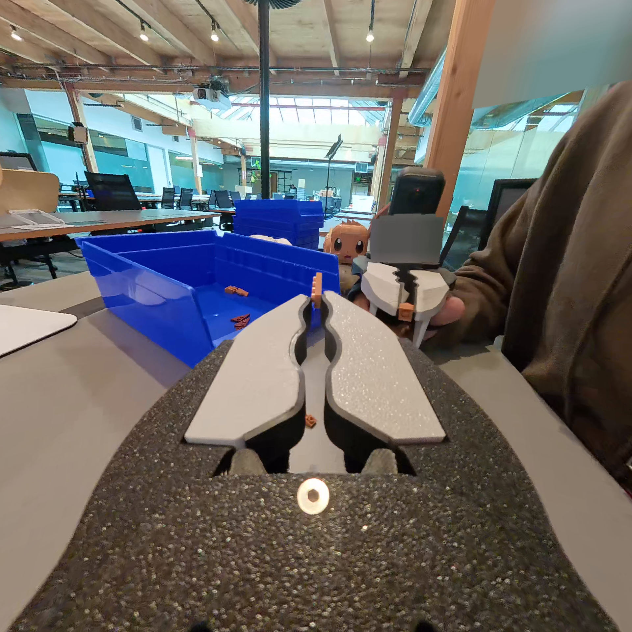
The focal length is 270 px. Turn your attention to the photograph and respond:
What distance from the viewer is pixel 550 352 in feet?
0.966

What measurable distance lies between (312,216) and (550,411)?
91.2 centimetres

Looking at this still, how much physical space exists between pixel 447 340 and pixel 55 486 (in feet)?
1.309

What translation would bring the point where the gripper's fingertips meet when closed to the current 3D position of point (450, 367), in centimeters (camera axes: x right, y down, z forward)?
(16.3, 7.1, 17.5)

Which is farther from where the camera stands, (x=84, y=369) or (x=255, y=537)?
(x=84, y=369)

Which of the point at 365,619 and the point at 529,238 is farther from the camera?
the point at 529,238

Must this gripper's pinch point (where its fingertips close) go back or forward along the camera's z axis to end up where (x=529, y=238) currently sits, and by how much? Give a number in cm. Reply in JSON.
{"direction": "forward", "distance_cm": 17.3}

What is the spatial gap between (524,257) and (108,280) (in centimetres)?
52.1

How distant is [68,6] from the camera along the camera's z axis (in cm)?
364.0

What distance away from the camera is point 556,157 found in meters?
0.307

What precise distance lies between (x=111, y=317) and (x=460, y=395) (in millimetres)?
444

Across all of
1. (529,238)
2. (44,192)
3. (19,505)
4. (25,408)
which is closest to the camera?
(19,505)

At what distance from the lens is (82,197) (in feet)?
12.675

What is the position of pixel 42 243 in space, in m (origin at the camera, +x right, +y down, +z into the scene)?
(-1.562, -0.416, 1.513)

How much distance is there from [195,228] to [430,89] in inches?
155.92

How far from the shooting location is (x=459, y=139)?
1.483 m

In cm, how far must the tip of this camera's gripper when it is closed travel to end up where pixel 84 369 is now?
27.0

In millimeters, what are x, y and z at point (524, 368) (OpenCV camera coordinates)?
(278, 70, 355)

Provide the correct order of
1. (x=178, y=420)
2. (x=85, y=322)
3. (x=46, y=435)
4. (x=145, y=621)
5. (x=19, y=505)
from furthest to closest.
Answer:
(x=85, y=322)
(x=46, y=435)
(x=19, y=505)
(x=178, y=420)
(x=145, y=621)

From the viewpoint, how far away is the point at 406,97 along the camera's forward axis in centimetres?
489.8

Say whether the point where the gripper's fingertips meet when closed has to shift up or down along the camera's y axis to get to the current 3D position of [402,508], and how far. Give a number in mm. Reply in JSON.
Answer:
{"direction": "down", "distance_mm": 44}

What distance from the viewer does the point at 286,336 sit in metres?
0.097

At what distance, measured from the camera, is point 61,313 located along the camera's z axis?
0.375 m

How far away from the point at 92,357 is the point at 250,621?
34.1 centimetres

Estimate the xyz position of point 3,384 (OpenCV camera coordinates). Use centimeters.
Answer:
(-28.3, 6.2, 24.1)

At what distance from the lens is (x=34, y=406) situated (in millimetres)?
219

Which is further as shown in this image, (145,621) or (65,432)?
(65,432)
